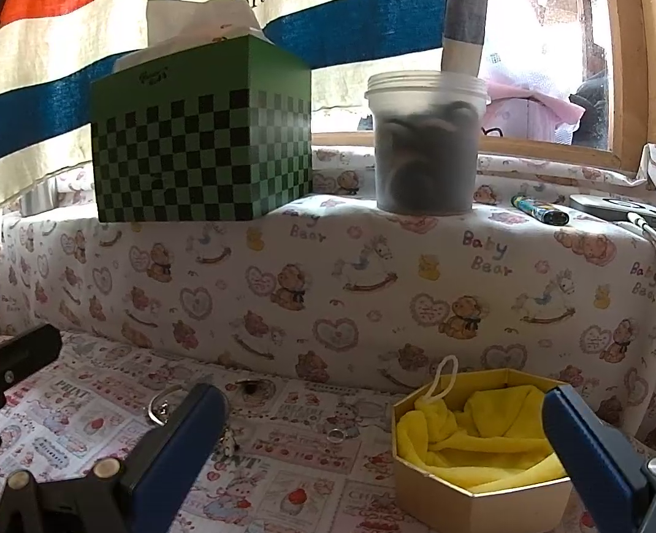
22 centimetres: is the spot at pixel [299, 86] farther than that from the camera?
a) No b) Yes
b
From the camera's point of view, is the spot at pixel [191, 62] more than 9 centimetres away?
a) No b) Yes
b
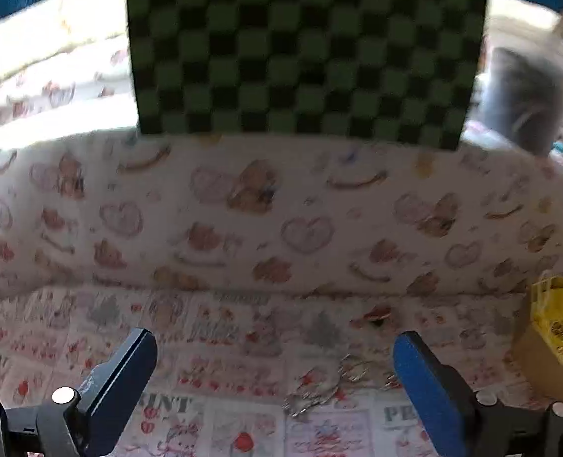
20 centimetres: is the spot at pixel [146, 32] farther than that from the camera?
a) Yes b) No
b
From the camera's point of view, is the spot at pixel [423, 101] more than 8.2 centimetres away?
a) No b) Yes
b
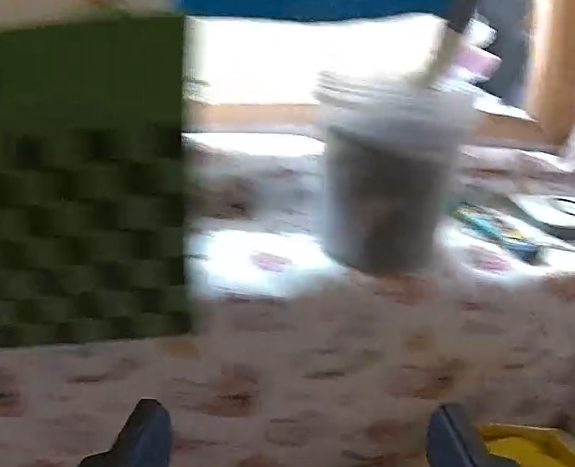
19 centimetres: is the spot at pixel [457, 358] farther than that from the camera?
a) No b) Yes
b
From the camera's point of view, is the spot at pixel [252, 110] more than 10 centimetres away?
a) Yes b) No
a
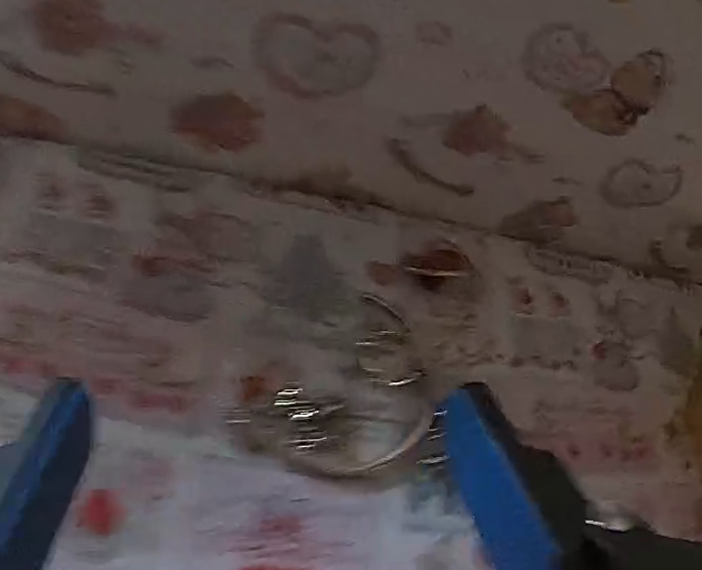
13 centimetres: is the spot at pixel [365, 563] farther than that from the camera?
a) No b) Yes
b
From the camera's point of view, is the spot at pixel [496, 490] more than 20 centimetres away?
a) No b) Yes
a
